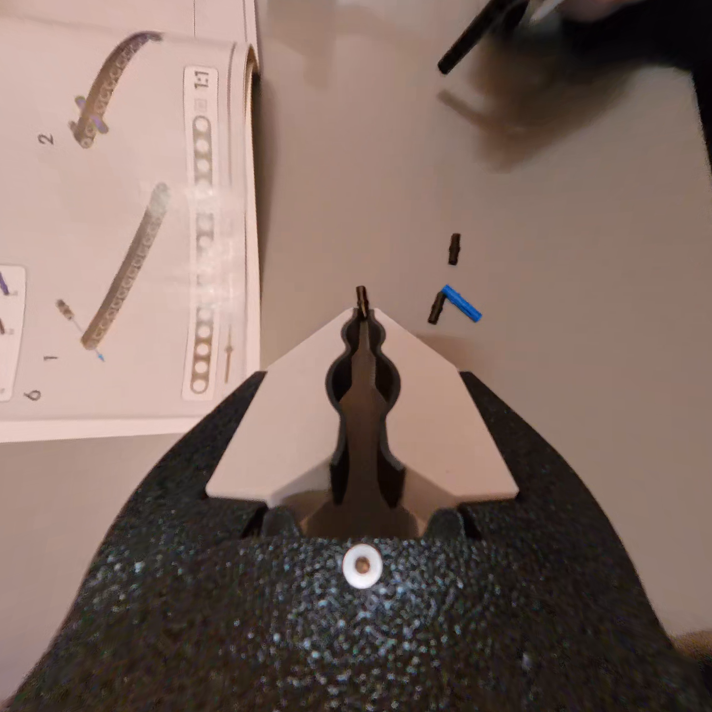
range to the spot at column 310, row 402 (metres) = 0.09
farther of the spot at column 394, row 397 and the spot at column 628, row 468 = spot at column 628, row 468
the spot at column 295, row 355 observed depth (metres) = 0.10
